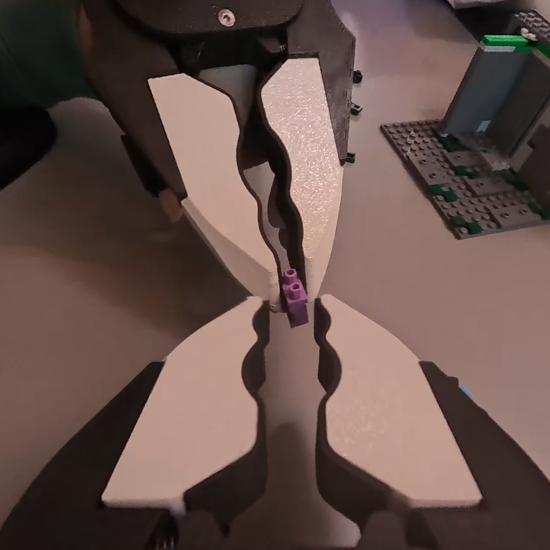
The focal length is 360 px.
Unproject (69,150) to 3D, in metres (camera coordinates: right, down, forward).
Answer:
(-0.138, -0.081, 0.267)

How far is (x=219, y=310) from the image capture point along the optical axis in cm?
19.7

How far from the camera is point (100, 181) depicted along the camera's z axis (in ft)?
0.823

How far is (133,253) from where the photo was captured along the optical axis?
0.217 metres

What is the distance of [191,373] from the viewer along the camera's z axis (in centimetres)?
8.9

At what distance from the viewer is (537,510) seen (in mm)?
54

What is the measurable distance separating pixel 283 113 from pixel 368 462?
4.99 inches

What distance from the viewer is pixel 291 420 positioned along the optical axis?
0.163 meters

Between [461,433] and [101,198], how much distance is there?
0.785 feet

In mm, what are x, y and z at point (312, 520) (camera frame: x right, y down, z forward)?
(16, 103, 137)

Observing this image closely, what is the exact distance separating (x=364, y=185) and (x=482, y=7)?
419mm

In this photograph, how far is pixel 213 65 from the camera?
0.157m

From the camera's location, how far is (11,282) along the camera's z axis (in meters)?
0.198

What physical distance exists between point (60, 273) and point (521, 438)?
25.5cm

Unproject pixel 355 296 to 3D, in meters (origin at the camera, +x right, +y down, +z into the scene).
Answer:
(0.048, 0.014, 0.210)

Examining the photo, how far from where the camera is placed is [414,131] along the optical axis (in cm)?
31.6

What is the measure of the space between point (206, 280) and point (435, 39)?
410mm
